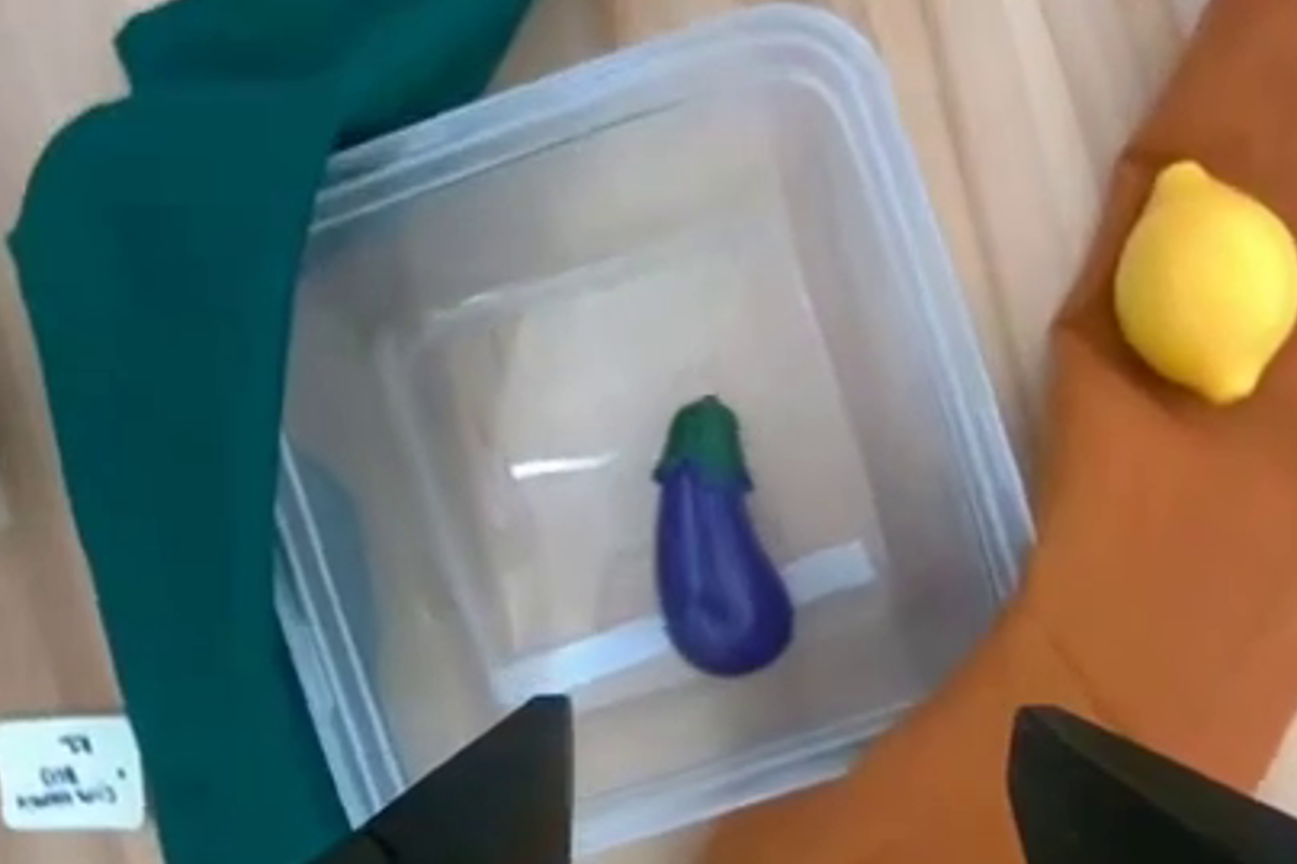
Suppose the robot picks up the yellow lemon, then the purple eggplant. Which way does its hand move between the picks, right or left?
left

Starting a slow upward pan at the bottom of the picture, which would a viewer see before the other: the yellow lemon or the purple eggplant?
the purple eggplant

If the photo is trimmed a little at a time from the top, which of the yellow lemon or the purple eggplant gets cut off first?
the yellow lemon

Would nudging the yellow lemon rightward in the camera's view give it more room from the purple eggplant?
yes

